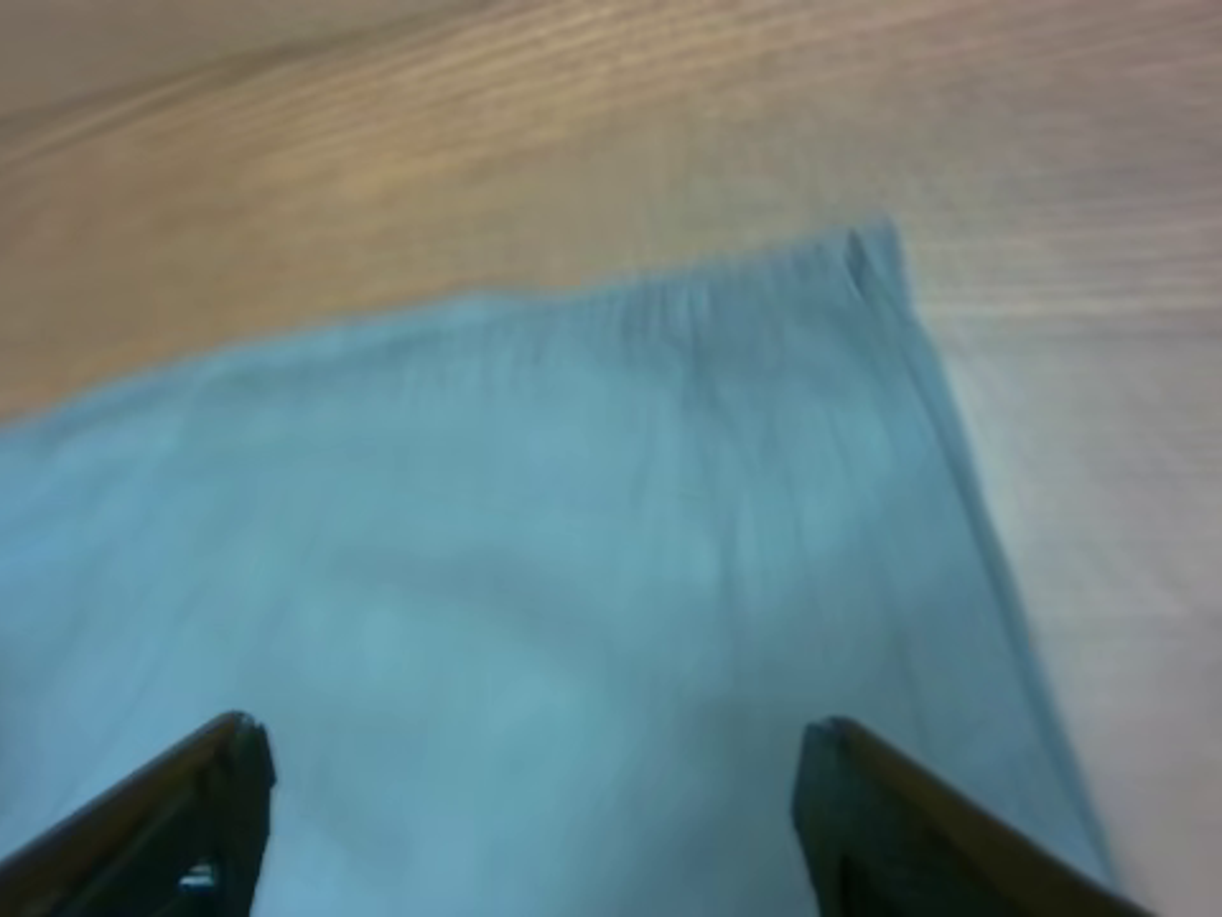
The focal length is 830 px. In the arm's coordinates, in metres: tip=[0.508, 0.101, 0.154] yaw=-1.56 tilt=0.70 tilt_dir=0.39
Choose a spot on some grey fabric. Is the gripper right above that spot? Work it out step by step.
Grey fabric: at (548, 538)
Going straight down, the gripper lands at: (696, 684)
Error right in the picture ≈ -0.048 m
Error up in the picture ≈ 0.046 m
Picture right, in the arm's axes = (cos(yaw), sin(yaw)) = (cos(-1.56), sin(-1.56)) = (0.011, -1.000)
Picture up, in the arm's axes = (-sin(yaw), cos(yaw)) = (1.000, 0.011)
Move = error right × picture right + error up × picture up = -0.048 × (0.011, -1.000) + 0.046 × (1.000, 0.011) = (0.045, 0.049) m
Target = tip + move = (0.508, 0.101) + (0.045, 0.049) = (0.553, 0.150) m
Distance to move = √(0.045² + 0.049²) = 0.067 m
Lined up (within 0.02 m)? 0.067 ≥ 0.02, so no
